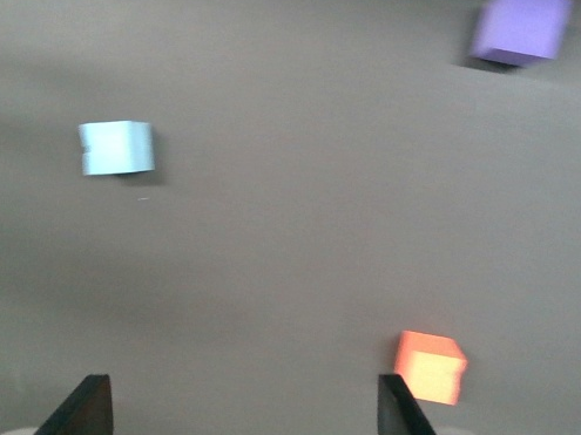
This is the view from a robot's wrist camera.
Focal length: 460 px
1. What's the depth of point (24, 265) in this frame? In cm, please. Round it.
64 centimeters
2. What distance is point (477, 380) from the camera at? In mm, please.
624 millimeters
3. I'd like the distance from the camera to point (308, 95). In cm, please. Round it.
58 centimeters
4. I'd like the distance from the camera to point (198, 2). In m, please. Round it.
0.57 meters
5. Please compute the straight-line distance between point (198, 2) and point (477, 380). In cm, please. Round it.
62 centimeters
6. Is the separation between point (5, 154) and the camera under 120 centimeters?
yes
